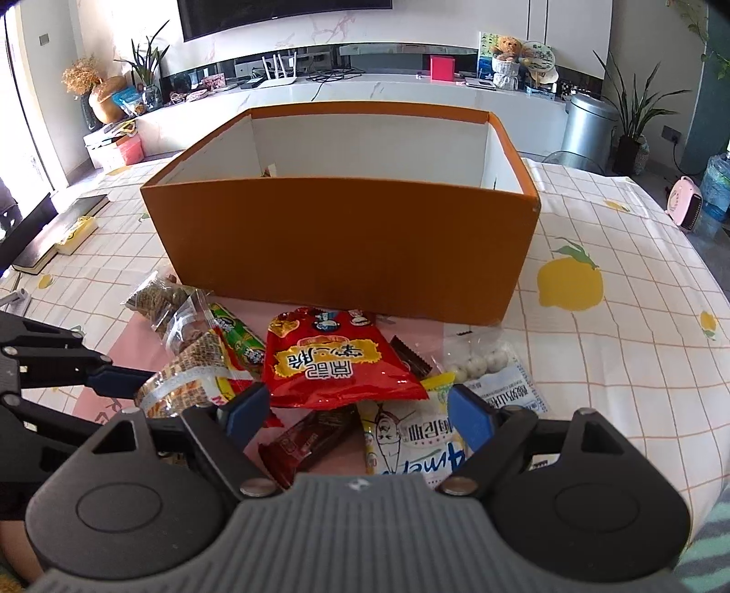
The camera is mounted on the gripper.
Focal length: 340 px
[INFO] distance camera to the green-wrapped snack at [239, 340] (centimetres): 24
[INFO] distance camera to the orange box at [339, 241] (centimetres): 23
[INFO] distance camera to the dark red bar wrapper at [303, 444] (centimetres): 19
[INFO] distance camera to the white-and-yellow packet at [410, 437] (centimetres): 19
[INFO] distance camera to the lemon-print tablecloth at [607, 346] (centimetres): 24
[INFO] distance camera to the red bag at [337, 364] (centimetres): 20
